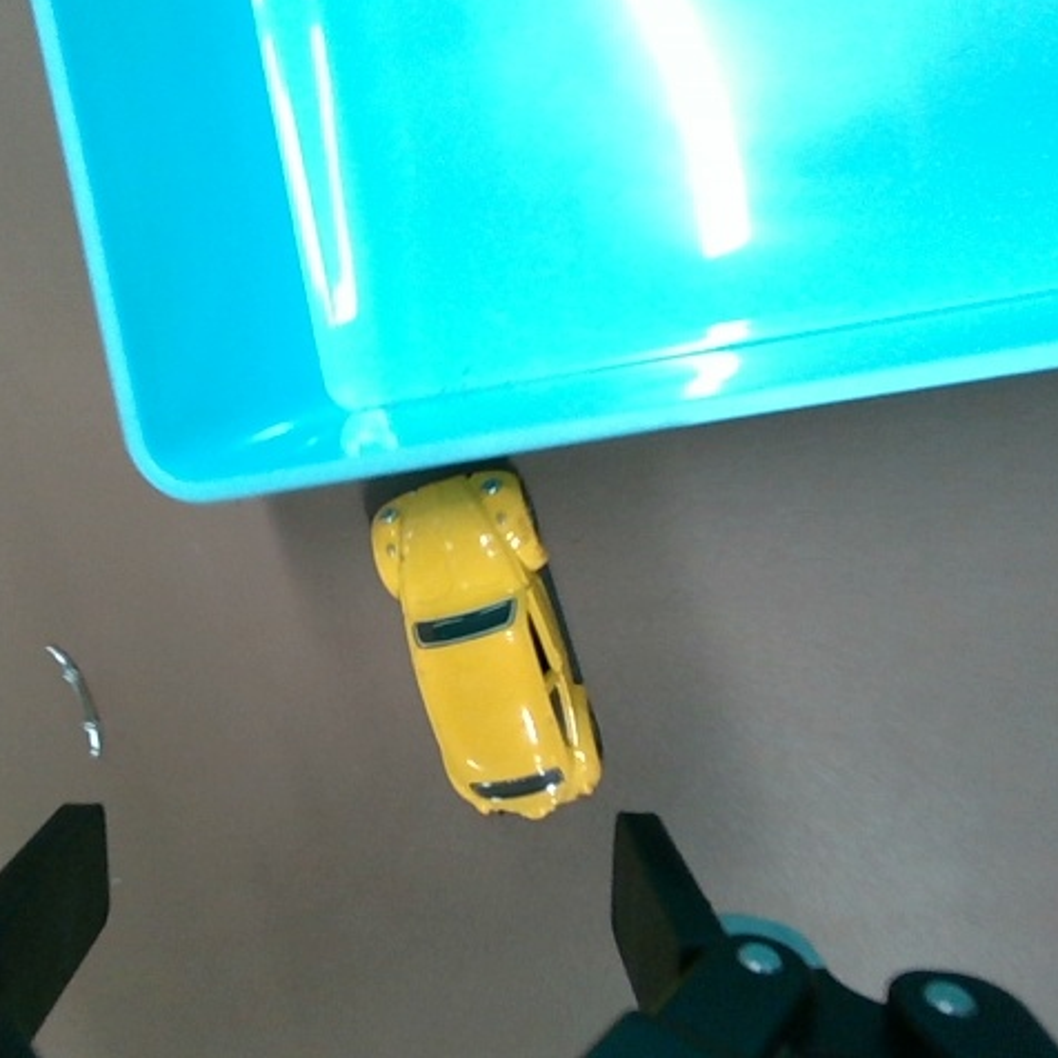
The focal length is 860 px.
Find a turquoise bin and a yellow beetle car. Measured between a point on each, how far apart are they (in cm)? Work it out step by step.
Turquoise bin: at (405, 230), depth ≈ 25.0 cm
Yellow beetle car: at (461, 556), depth ≈ 24.1 cm
Gap across the image ≈ 9.6 cm
Depth gap = 25.0 - 24.1 = 0.9 cm
Distance = √(gap across the image² + depth gap²) = √(9.6² + 0.9²) = 9.6 cm
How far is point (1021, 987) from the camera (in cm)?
25.8
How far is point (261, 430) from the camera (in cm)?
21.6
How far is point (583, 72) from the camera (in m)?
0.232
